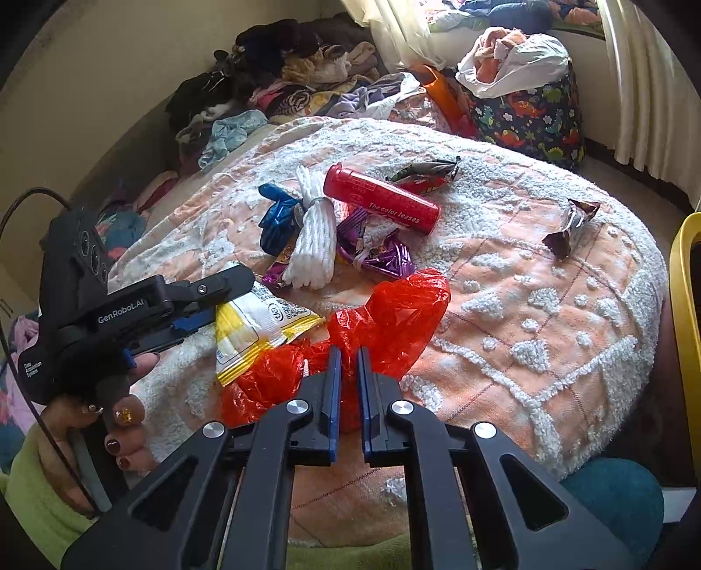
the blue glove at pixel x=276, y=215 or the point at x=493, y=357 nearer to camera point at x=493, y=357
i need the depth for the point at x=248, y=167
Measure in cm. 56.3
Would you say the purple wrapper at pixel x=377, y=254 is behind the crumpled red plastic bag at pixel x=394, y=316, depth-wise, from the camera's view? Yes.
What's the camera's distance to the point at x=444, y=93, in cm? 111.6
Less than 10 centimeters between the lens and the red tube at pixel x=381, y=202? No.
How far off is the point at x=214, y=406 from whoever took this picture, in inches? 7.1
